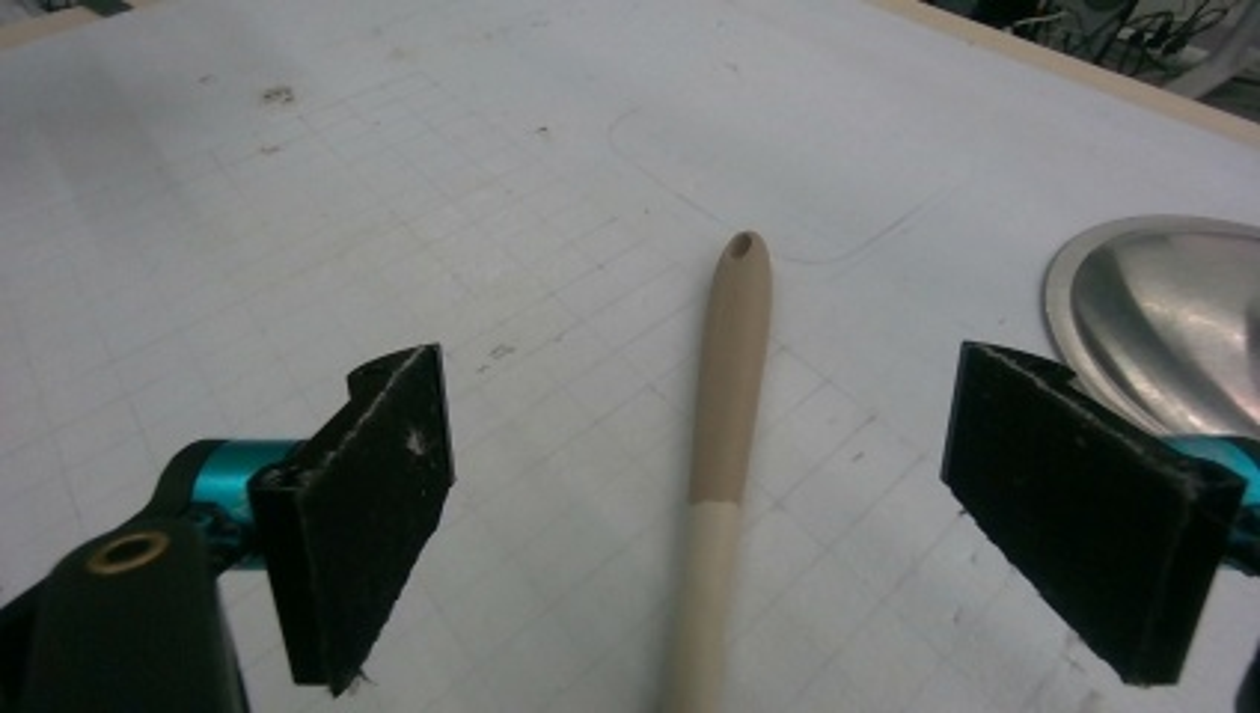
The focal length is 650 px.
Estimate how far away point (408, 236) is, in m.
0.279
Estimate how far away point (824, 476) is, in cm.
20.2
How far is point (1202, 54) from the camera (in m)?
1.570
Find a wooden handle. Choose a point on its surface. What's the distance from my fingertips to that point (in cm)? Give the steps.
Where the fingertips would meet: at (681, 393), depth ≈ 11.2 cm
Wooden handle: at (738, 319), depth ≈ 22.7 cm
Forward = object depth - fingertip depth = 22.7 - 11.2 = 11.5 cm
Right of the fingertips ≈ 2.9 cm
Down from the fingertips ≈ -1.9 cm
Straight-line distance = √(forward² + right² + down²) = √(11.5² + 2.9² + (-1.9)²) = 12.0 cm
